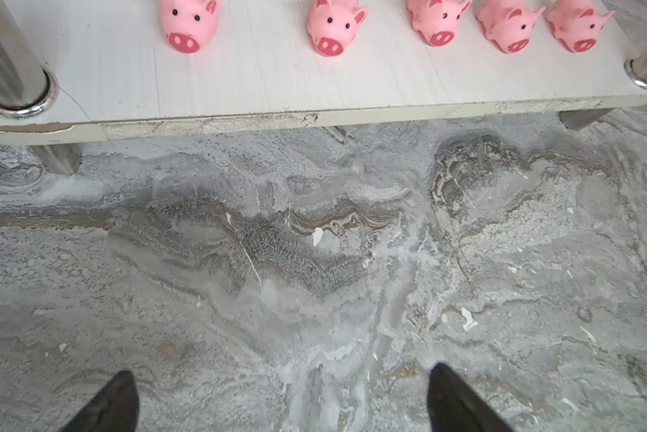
- Would a 200 mm advance along the gripper axis leave the fingertips short of the level of the neighbour pig near (576, 22)? Reply YES or NO.
= YES
- Direction check: does moving the pink pig near (191, 0) to the neighbour pig near (576, 22) mean going left or right in the image?
= right
- to bring the pink pig near (191, 0) to the neighbour pig near (576, 22), closer to camera or farther from camera?
= farther
- which way vertically in the image should the gripper go to move toward the neighbour pig near (576, 22), down or up?
= up
- Should the gripper move down or up in the image if it needs to close in on the pink pig near (191, 0)?
= up
